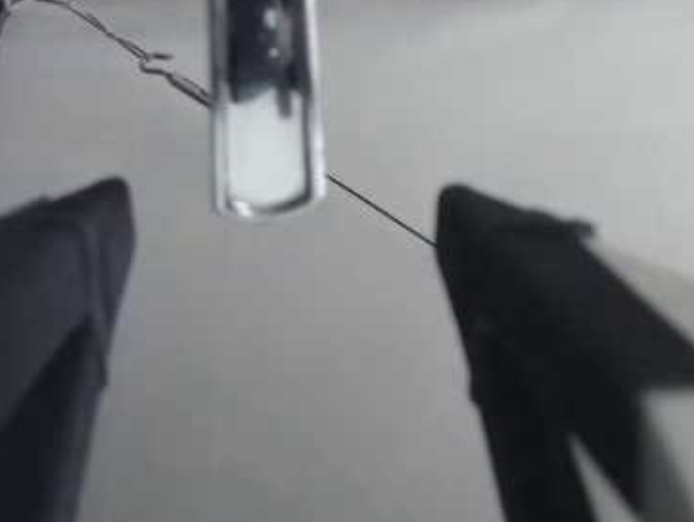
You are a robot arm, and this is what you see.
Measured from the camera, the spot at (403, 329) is 73.4 centimeters away.
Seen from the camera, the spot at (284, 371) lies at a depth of 71.0 centimeters.
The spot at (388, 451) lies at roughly 67.6 centimeters from the camera.
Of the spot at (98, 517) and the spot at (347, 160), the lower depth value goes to the spot at (98, 517).
